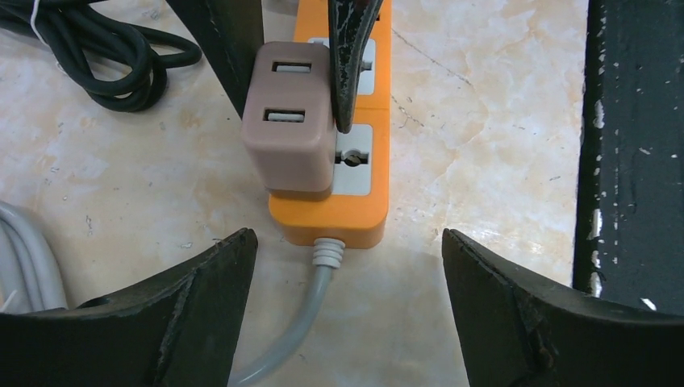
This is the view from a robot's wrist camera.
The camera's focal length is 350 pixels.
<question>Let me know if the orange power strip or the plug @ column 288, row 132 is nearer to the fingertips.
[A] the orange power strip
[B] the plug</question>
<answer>A</answer>
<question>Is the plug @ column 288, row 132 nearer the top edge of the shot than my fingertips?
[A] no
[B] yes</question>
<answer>B</answer>
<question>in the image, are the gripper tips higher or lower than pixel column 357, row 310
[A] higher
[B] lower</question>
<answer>A</answer>
